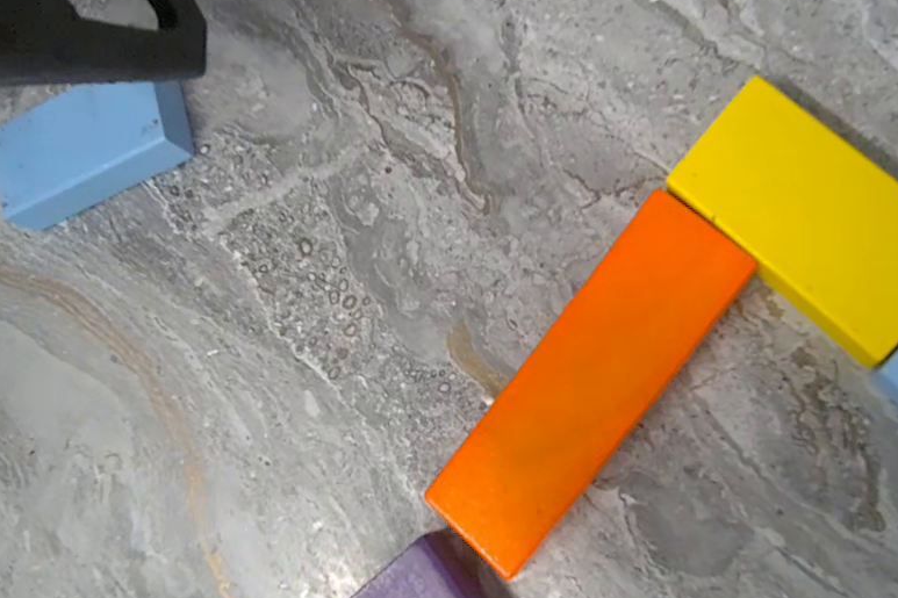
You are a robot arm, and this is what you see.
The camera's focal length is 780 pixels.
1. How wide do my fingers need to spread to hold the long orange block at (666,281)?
approximately 2.9 cm
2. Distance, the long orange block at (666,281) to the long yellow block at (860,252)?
approximately 4.1 cm
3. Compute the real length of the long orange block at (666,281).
approximately 8.9 cm
